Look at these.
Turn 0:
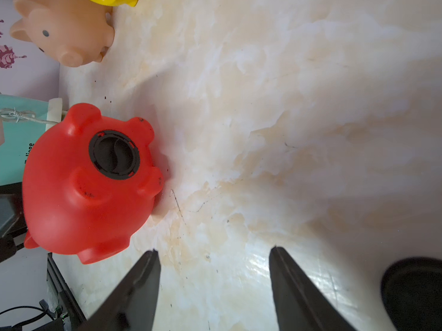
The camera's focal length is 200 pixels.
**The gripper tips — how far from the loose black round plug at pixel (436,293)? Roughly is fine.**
approximately 0.09 metres

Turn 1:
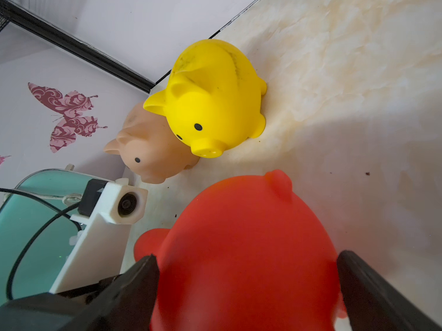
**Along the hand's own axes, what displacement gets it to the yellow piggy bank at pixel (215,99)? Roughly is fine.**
0.03 metres to the left, 0.05 metres up, 0.12 metres forward

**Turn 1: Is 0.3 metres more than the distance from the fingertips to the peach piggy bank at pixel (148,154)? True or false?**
true

